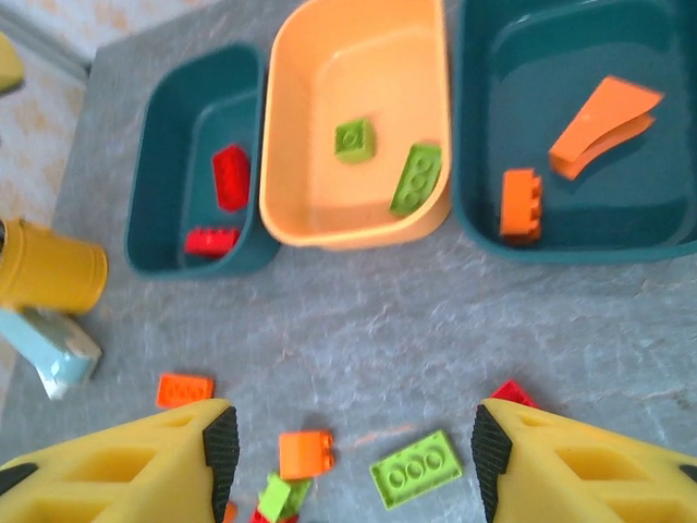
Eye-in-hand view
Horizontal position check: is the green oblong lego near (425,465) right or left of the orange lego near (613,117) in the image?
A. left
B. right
A.

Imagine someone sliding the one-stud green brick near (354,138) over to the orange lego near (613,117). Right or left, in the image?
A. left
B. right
B.

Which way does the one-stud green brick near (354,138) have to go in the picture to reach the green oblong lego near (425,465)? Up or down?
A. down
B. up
A.

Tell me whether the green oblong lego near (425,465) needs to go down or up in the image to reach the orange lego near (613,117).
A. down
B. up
B.

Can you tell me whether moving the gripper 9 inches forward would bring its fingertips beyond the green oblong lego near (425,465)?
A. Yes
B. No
A.

